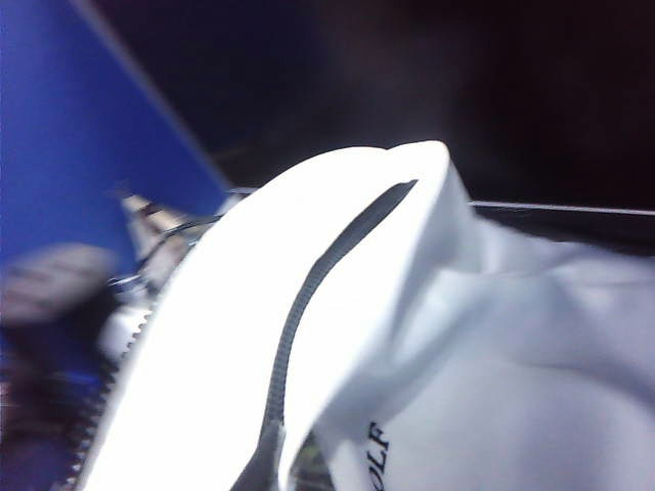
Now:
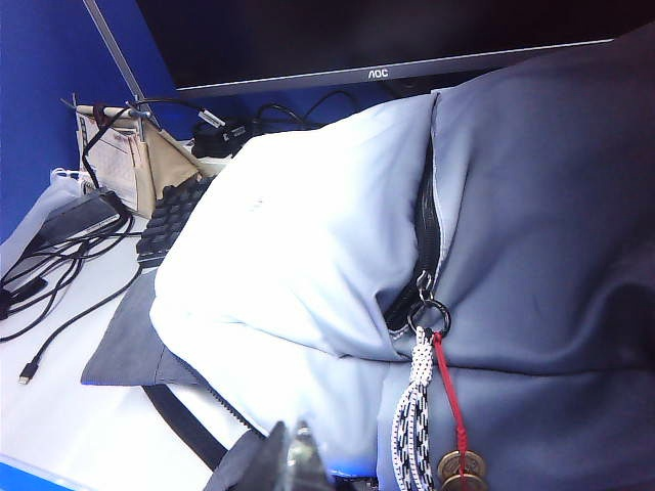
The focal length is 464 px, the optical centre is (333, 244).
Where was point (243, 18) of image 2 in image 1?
[310, 143]
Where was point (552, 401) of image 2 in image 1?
out of view
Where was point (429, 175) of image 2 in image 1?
out of view
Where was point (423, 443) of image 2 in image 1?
out of view
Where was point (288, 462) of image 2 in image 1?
moved
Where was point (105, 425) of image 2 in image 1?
out of view
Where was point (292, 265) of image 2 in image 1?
out of view
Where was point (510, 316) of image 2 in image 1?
out of view
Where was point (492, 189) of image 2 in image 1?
out of view
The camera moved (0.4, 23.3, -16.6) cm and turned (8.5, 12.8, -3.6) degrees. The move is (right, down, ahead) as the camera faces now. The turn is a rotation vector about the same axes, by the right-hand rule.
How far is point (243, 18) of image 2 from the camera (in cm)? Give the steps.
In image 1: (310, 143)
Lens distortion: small
With the camera's turn undone = (310, 143) rotated by (-8.5, -12.8, 3.6) degrees = (209, 207)
Disparity in y = 207 − 18 = 189 px
Pixels from centre = 207 − 244 = -37 px
Depth = (focal length × move down − pixels from centre × move ahead) / disparity = (464 × 23.3 − (-37) × (-16.6)) / 189 = (10811.2 − 614.2) / 189 = 10197 / 189 = 54.0 cm
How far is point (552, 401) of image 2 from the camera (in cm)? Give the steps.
In image 1: out of view, so can't triangulate
Depth by eye ≈ 22.0 cm
